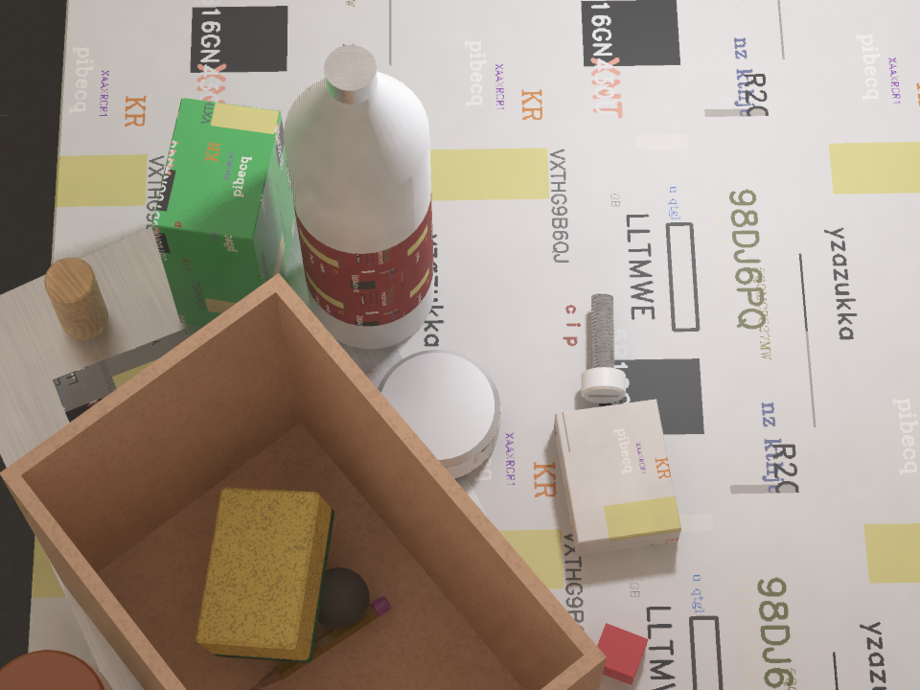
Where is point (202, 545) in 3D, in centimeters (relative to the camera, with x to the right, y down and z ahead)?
(-17.1, 13.4, 147.6)

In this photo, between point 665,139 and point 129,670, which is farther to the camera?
point 665,139

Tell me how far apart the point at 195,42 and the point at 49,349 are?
0.261 meters

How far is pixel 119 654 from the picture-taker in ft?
4.667

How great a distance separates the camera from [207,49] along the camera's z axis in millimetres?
1629

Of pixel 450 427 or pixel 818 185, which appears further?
pixel 818 185

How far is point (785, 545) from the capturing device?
4.856ft

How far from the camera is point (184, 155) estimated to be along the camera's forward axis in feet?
4.649

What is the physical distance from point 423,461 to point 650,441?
25.7 centimetres

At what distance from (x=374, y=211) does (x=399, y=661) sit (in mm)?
307

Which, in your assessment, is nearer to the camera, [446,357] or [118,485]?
[118,485]

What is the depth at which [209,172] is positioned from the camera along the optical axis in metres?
1.412

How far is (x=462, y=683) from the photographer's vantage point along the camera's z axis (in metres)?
1.439

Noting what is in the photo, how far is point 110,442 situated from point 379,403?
166 millimetres

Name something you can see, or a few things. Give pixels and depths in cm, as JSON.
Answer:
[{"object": "sponge", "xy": [265, 575], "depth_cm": 139.3}, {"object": "cylinder", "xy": [77, 298], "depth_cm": 147.7}]

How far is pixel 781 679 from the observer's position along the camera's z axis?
144.5cm

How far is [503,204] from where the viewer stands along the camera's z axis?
5.180 ft

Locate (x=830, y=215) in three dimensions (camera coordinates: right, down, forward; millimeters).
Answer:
(263, -92, 1575)
